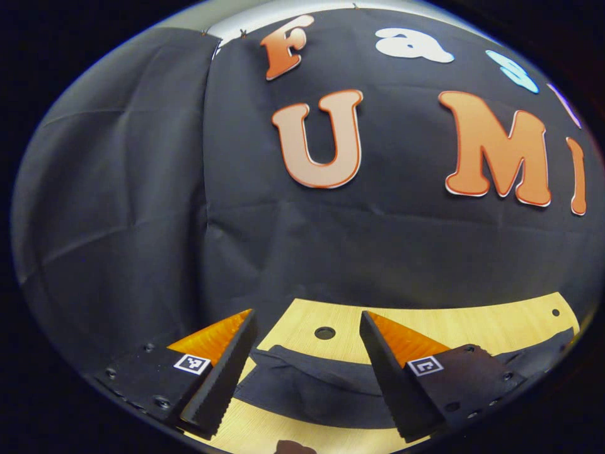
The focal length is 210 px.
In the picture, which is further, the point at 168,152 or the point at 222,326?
the point at 168,152

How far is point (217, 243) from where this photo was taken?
725mm

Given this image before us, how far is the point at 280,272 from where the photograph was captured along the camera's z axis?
2.267 feet

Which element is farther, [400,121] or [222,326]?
[400,121]

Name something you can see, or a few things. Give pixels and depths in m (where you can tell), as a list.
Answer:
- table [474, 328]
- jeans [311, 384]: 0.284 m

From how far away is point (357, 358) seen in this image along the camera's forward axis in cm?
35.6

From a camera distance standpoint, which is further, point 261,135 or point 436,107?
point 261,135

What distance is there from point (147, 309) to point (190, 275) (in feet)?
0.750

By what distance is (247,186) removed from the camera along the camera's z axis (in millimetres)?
644

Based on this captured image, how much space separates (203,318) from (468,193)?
1019mm

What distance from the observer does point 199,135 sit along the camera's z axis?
24.28 inches

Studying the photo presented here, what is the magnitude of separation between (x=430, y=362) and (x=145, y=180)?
2.381 feet

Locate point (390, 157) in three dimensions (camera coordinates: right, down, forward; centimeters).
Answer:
(21.8, -19.7, 44.3)

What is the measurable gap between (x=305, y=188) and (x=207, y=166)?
395mm

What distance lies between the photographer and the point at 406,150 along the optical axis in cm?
41.8

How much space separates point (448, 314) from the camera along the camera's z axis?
1.447 feet

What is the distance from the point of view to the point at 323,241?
0.596 m

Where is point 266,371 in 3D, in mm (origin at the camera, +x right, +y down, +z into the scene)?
(-80, 347, 321)
